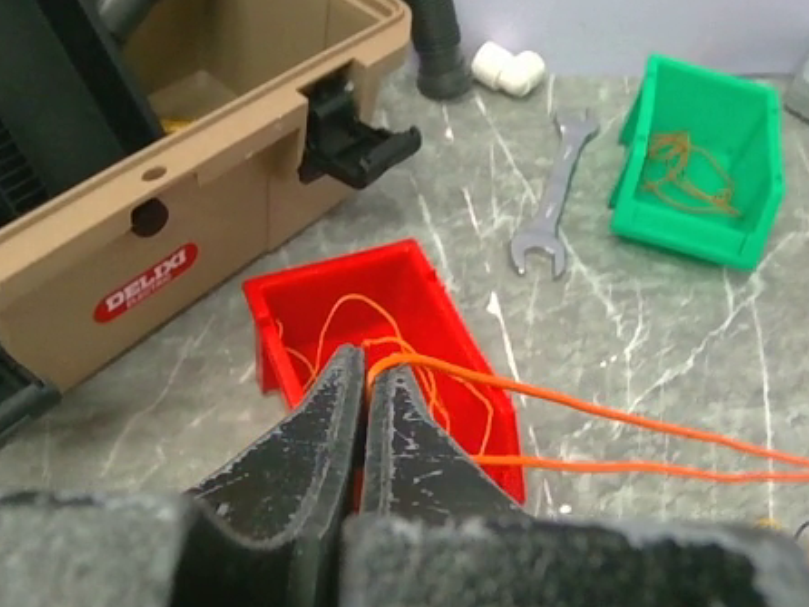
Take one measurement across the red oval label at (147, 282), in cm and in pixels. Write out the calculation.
True span ≈ 7.6 cm
Opposite edges: (94, 318), (197, 250)
Span in the image = sqrt((197 - 94)^2 + (318 - 250)^2) = 123 px
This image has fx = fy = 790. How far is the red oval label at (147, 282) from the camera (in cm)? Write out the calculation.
Distance from the camera = focal length * true span / span in the image = 790 * 7.6 / 123 = 48.8 cm
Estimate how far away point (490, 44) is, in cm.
76.0
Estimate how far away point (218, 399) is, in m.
0.521
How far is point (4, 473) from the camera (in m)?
0.470
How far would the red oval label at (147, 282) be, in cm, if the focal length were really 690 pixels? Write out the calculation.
Distance from the camera = focal length * true span / span in the image = 690 * 7.6 / 123 = 42.6 cm
